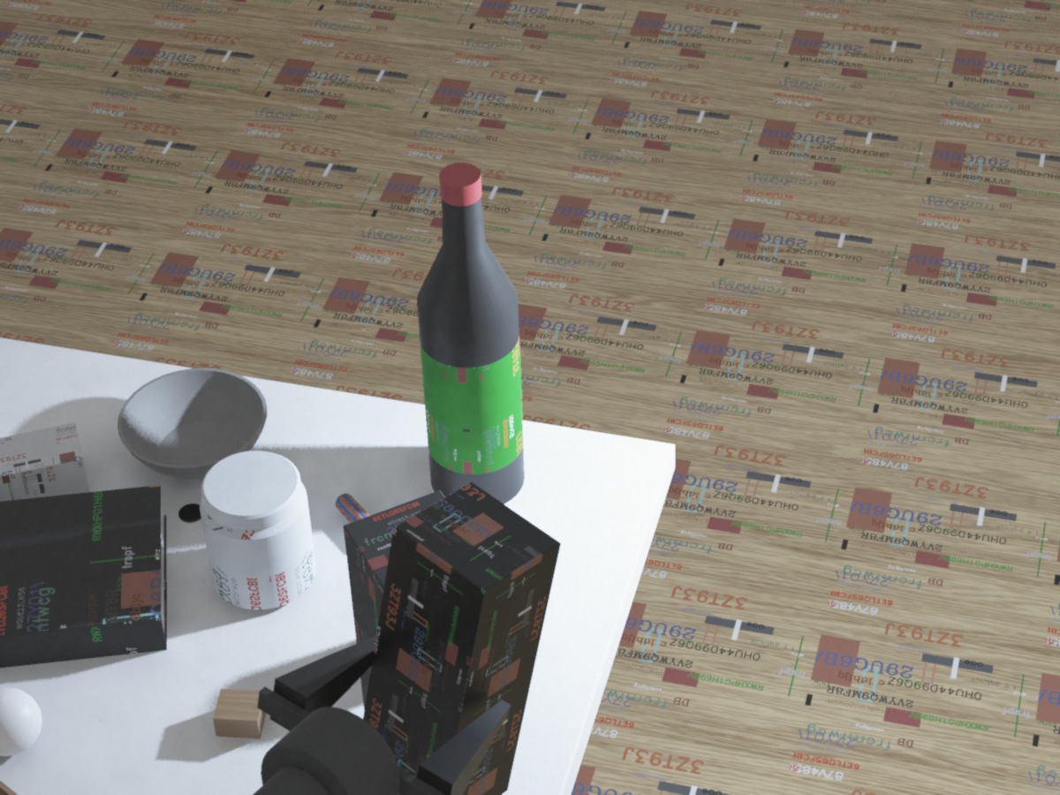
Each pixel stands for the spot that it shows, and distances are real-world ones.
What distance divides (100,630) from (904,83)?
2069 mm

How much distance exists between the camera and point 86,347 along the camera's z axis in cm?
305.6

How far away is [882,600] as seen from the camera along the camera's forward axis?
2.675 metres

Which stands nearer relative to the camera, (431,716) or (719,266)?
(431,716)

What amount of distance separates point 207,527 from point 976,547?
1.279 meters

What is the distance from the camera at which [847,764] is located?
249.5 centimetres

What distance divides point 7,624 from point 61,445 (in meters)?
0.190

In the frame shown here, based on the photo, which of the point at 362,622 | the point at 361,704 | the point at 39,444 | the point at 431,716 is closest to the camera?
the point at 431,716

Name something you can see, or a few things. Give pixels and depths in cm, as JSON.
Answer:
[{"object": "box", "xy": [459, 630], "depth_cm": 125.1}, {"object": "bowl", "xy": [192, 420], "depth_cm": 191.5}]

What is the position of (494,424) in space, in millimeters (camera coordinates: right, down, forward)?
(-28, 21, 1777)

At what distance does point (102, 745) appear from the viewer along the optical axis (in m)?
1.663

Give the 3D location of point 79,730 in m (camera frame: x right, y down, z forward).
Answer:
(-0.327, 0.241, 1.674)

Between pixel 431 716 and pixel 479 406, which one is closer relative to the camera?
pixel 431 716

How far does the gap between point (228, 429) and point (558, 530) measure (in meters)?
0.297

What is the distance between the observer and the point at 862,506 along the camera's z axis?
279.1 cm

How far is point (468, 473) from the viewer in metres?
1.806

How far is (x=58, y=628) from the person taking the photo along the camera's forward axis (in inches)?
67.07

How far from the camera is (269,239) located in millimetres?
3220
